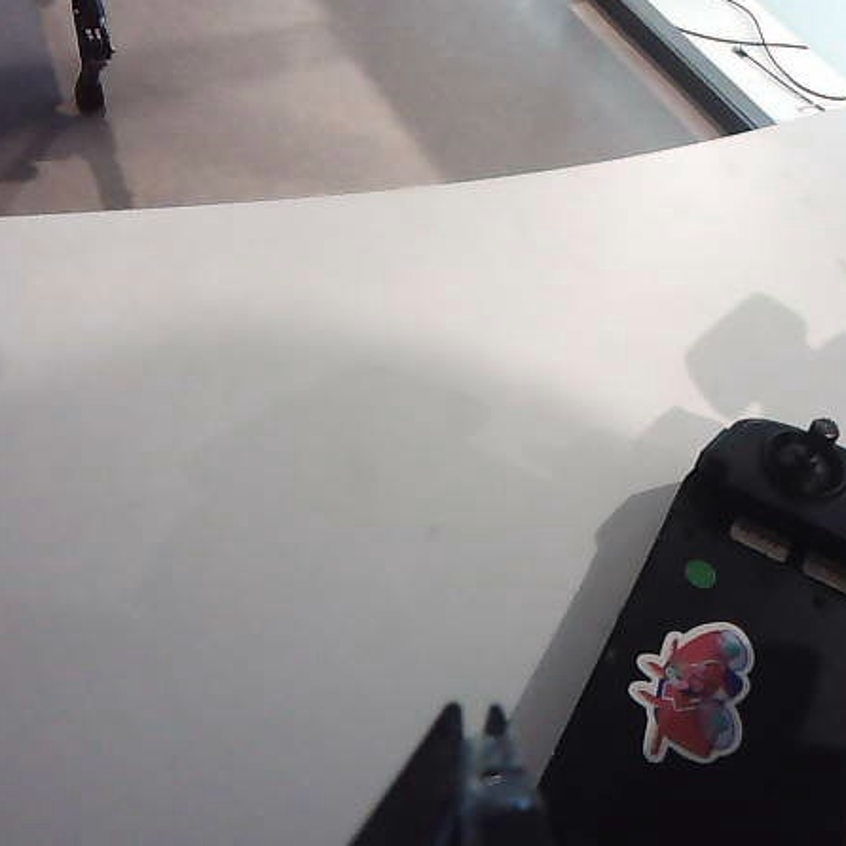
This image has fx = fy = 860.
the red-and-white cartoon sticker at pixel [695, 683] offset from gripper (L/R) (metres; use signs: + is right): 0.05
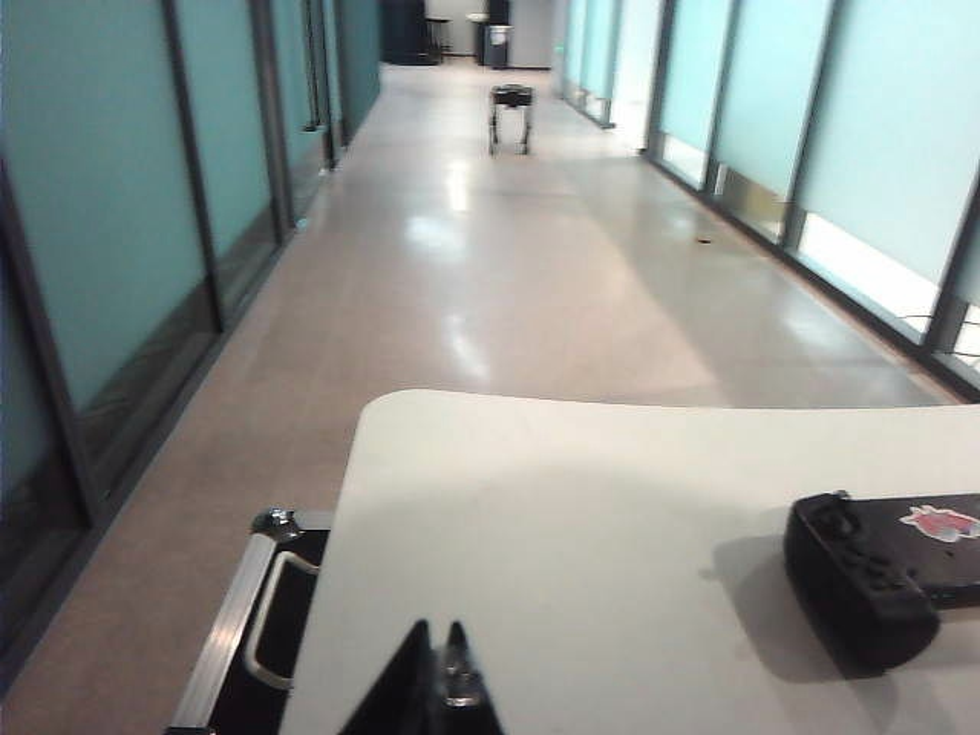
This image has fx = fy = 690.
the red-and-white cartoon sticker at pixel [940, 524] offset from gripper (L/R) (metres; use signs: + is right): 0.28
